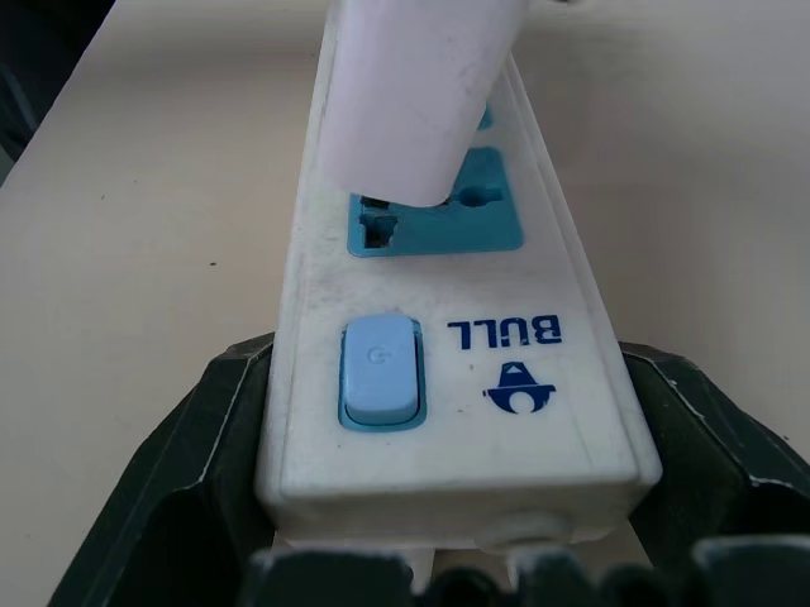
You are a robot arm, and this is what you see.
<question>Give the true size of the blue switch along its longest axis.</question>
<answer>approximately 0.018 m</answer>
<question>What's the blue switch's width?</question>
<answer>approximately 0.012 m</answer>
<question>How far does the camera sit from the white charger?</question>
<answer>approximately 0.067 m</answer>
